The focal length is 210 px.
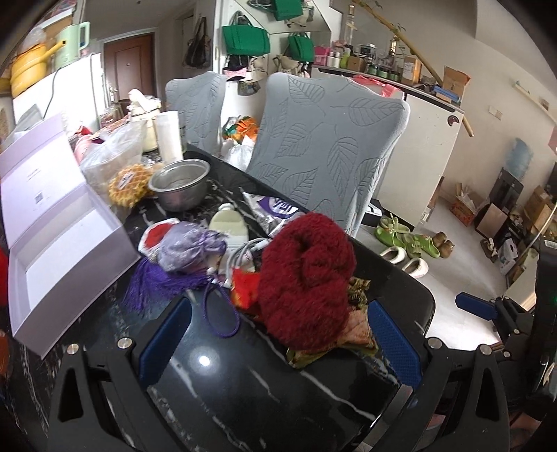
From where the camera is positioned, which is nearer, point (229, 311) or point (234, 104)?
point (229, 311)

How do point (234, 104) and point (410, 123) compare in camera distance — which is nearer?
point (410, 123)

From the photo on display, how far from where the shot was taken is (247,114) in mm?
1983

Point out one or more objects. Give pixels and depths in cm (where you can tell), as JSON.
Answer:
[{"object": "purple satin pouch", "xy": [190, 250], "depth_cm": 20.8}, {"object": "open white box", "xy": [59, 250]}, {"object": "metal bowl", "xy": [181, 188], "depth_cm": 26.2}, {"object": "black marble table", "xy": [226, 386], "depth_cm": 14.7}, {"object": "green-orange patterned cloth", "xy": [355, 334], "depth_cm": 15.7}, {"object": "silver-purple packet", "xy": [275, 212], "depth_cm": 25.7}]

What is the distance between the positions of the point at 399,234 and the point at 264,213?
55.97 inches

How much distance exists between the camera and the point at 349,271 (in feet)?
0.523

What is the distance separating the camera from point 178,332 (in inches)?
3.44

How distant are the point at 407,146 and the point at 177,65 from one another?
3.039 m

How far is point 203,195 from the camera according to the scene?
0.309 m

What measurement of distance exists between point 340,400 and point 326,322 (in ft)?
0.308

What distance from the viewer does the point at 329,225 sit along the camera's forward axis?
0.534 feet

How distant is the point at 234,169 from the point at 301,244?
30.6 centimetres

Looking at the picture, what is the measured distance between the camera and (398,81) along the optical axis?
96.4 cm

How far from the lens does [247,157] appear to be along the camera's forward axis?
1.704m

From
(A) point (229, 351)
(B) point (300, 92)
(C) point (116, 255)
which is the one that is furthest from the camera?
(B) point (300, 92)

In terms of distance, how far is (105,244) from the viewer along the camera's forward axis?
0.601 feet

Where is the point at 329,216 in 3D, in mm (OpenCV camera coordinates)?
(132, -49, 529)

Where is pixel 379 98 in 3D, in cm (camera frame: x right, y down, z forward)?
(24.9, -33.3, 39.9)
